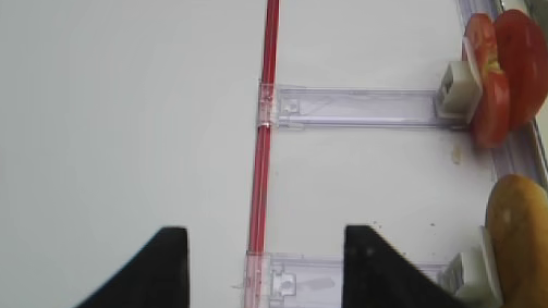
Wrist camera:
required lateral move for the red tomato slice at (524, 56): right
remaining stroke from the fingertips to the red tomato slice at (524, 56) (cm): 22.6
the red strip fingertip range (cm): 23.9
